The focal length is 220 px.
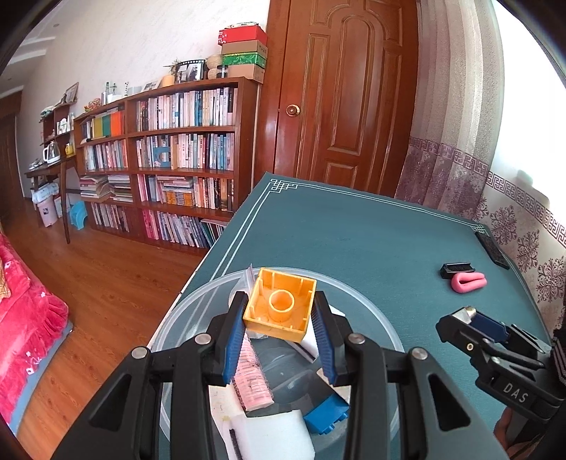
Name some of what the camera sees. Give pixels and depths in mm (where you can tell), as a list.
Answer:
- blue block (327, 414): 118 mm
- clear plastic bowl (371, 308)
- yellow toy block (279, 308): 110 mm
- pink hair roller (253, 382): 141 mm
- bench (354, 230): 392 mm

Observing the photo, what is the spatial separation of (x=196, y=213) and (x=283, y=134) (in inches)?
27.22

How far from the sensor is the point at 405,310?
24.1 centimetres

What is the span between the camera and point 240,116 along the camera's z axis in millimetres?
888

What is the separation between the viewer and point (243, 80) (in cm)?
78.6

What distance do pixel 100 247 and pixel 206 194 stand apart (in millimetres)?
1073

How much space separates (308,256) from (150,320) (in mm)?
1017

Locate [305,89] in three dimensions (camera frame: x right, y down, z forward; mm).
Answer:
(142, -807, 937)

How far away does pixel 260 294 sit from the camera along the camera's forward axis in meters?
0.112

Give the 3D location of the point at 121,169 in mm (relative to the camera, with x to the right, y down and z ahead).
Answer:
(-1110, -514, 1177)

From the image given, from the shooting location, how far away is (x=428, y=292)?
0.881ft

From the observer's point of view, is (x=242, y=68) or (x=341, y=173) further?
(x=341, y=173)

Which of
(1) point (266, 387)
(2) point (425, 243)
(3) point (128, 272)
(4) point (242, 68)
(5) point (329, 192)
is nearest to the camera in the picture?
(1) point (266, 387)

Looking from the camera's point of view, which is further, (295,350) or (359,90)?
(359,90)

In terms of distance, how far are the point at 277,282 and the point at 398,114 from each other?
1.247m

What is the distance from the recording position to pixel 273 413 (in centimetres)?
14.0

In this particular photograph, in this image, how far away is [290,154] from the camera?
3.778ft

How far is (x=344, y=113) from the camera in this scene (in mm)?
973
